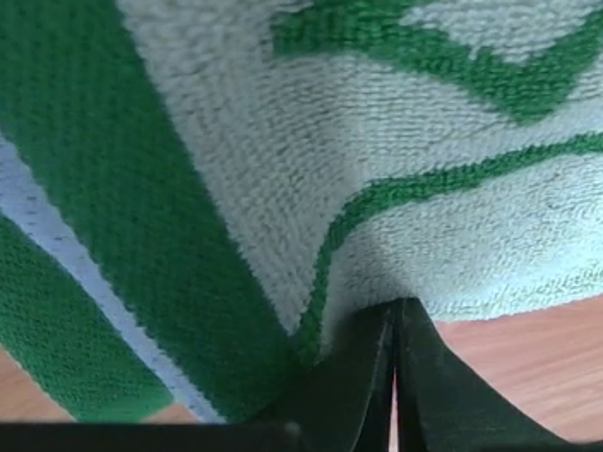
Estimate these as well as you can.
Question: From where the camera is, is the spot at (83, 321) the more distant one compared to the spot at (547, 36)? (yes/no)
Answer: Yes.

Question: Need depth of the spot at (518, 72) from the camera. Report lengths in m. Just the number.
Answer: 0.080

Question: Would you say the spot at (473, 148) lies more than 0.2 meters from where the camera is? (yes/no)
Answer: No.

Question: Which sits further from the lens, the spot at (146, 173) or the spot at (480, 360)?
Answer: spot at (480, 360)

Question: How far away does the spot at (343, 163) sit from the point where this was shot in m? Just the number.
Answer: 0.088

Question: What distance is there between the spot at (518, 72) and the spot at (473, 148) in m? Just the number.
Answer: 0.014

